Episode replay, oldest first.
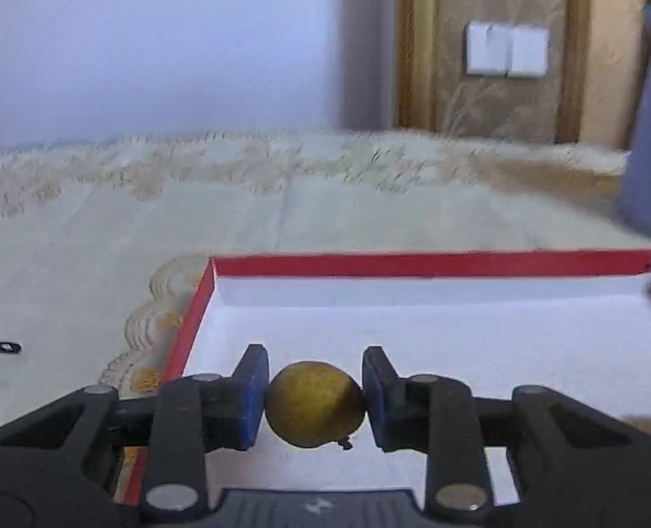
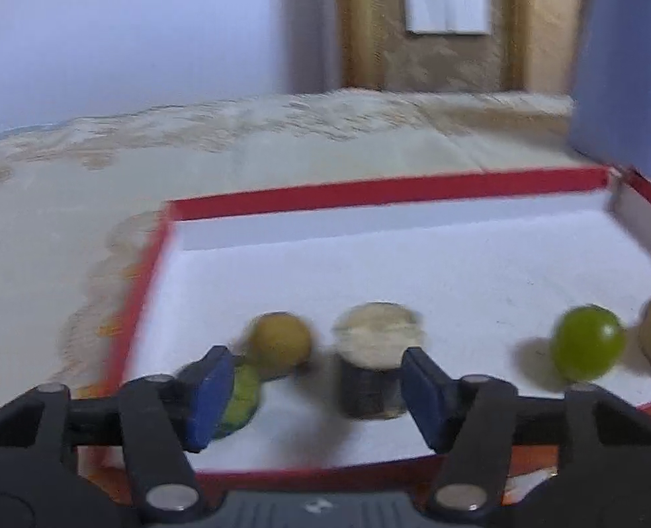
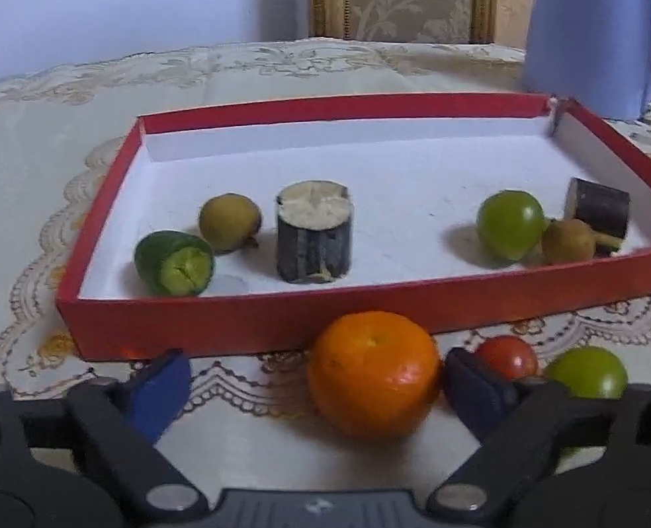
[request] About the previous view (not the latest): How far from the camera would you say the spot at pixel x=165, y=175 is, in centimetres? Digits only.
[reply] 40.7
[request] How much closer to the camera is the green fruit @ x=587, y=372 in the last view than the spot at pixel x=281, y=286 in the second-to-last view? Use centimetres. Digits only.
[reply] 12.4
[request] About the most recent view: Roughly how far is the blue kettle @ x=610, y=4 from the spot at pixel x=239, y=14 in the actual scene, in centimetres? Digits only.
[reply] 69.3
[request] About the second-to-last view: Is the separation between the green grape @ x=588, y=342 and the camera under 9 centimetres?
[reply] no
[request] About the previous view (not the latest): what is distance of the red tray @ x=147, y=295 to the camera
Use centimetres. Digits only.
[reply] 22.3
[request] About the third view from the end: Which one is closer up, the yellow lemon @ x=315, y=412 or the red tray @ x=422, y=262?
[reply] yellow lemon
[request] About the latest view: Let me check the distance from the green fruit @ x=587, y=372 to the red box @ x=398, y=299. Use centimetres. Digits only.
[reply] 7.0
